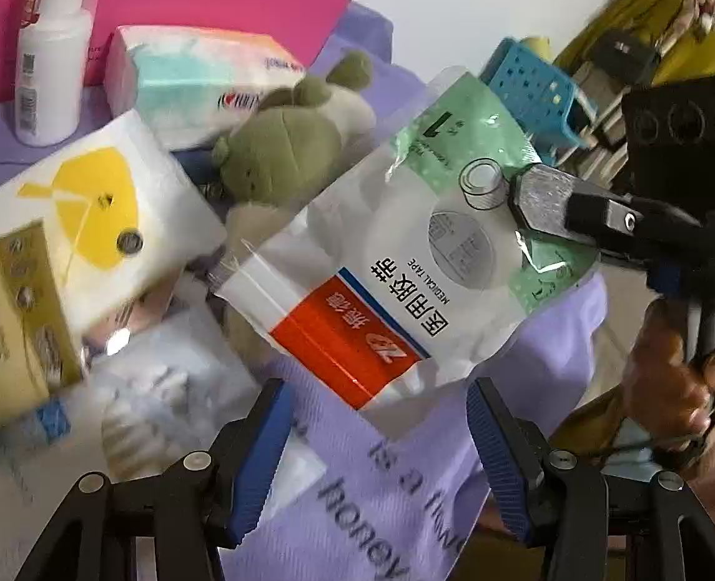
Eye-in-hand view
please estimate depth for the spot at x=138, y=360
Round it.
Somewhere near 12 cm.

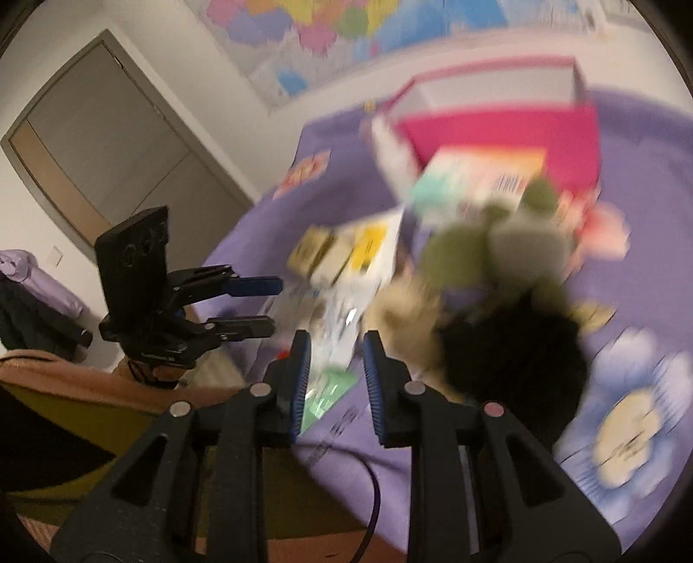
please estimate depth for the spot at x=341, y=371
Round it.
Somewhere near 21 cm.

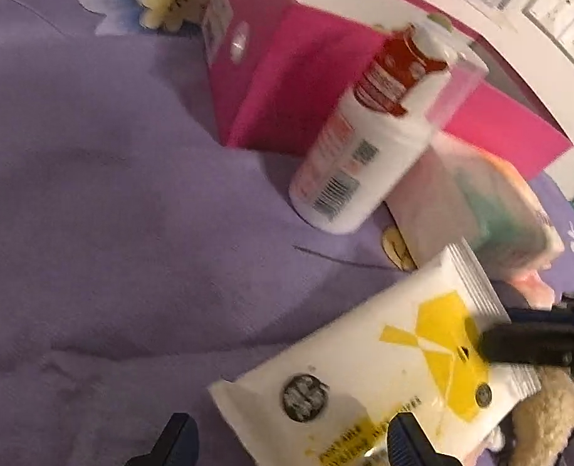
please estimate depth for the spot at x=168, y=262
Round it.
Somewhere near 15 cm.

